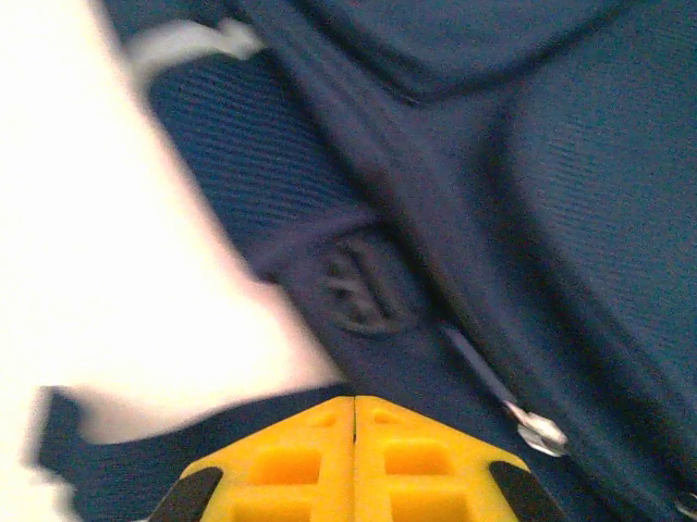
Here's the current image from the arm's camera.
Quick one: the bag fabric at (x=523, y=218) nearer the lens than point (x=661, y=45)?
Yes

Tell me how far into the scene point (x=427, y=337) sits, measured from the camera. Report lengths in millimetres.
It's roughly 133 mm from the lens.

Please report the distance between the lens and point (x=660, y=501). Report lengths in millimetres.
I'd say 113 mm.

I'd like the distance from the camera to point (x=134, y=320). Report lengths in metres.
0.149 m, roughly.

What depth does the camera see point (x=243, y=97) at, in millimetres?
The depth is 137 mm.

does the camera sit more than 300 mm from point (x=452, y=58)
No

